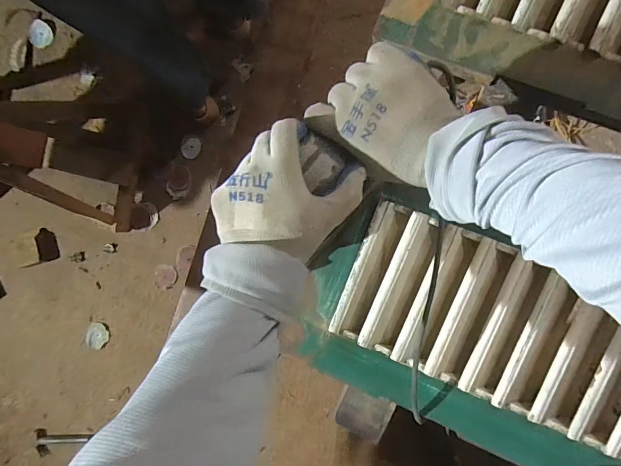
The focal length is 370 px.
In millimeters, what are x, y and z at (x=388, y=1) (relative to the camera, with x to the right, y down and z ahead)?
(94, -278, 442)

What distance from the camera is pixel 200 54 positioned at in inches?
46.40

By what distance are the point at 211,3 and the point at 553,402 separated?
128.0 centimetres

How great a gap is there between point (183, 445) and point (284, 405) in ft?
3.79

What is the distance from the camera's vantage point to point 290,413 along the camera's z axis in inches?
49.90

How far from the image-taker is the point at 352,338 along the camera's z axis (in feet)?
1.50

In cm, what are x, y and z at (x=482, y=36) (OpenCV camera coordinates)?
(19.8, -22.6, 42.3)

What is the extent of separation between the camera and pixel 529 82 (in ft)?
1.38

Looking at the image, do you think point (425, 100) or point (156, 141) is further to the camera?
point (156, 141)

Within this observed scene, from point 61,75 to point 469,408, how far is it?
1.73 m

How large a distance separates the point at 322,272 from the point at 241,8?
1.08m

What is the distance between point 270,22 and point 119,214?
0.83 m

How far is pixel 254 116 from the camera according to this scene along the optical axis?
4.151 ft

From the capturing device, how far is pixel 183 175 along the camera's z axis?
132.2 centimetres

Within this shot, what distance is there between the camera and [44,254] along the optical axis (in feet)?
4.62

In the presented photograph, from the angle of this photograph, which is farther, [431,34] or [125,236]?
[125,236]

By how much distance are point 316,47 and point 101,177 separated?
2.893ft

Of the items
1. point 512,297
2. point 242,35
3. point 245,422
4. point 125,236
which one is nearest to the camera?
point 245,422

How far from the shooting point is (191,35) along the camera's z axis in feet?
3.70

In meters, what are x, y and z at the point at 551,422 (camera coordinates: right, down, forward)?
(0.274, 0.215, 0.417)

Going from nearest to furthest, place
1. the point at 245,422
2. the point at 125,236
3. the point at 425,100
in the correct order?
the point at 245,422
the point at 425,100
the point at 125,236

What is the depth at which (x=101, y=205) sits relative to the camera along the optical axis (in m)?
1.36
